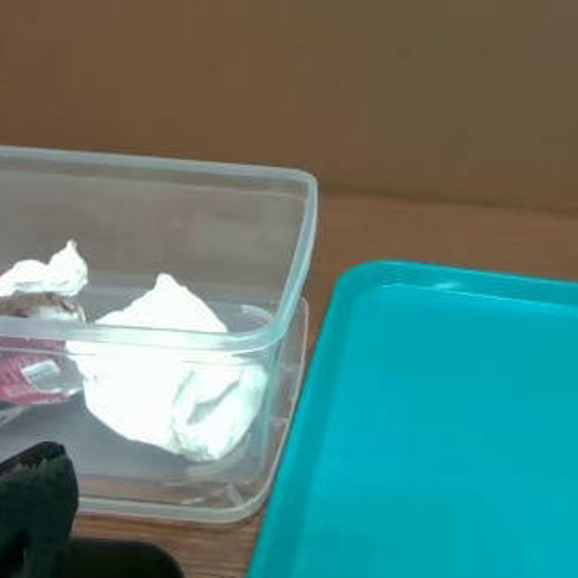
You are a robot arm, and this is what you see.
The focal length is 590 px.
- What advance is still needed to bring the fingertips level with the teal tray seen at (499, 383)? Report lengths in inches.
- 9.1 in.
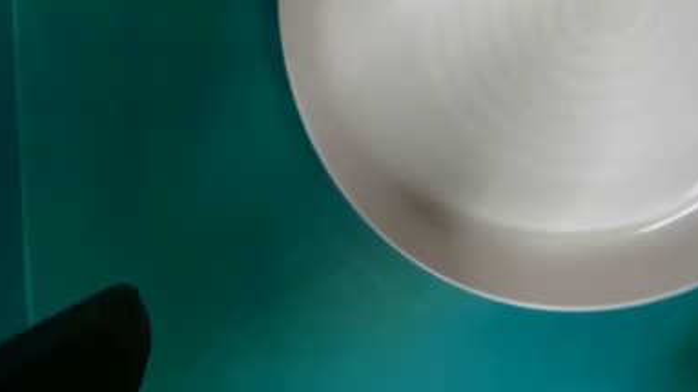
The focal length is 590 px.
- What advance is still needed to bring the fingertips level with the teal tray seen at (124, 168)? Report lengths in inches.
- 2.9 in.
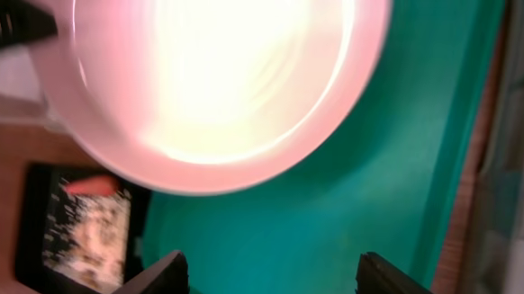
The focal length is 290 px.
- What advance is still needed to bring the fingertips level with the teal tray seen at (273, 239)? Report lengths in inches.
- 6.2 in.
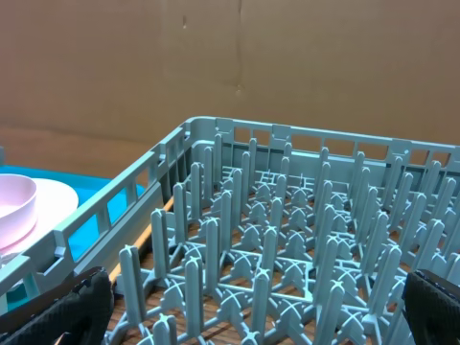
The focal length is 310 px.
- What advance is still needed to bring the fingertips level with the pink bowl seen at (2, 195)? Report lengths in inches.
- 10.2 in.
